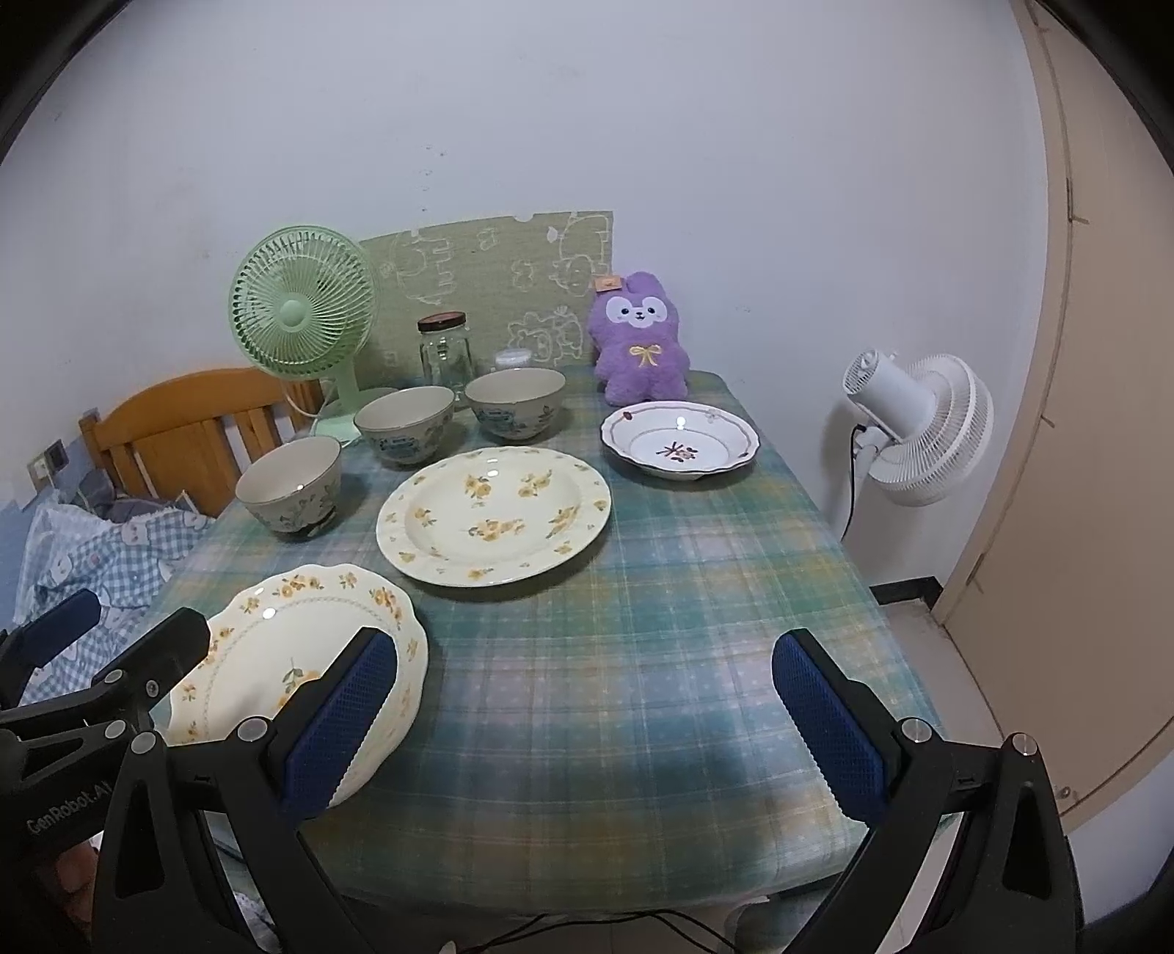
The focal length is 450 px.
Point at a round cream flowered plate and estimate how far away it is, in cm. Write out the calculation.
Pixel: (493, 515)
Opposite edges: (376, 542), (609, 491)
Size in pixels = sqrt((609 - 376)**2 + (542 - 491)**2) = 239 px
True size ~ 20.6 cm
Distance = focal length * true size / size in pixels = 450 * 20.6 / 239 = 38.8 cm
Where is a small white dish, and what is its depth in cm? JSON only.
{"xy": [680, 439], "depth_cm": 53.5}
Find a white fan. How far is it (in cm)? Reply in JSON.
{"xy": [917, 429], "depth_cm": 60.0}
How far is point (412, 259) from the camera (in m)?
0.638
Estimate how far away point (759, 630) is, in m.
0.302
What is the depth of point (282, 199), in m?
0.534
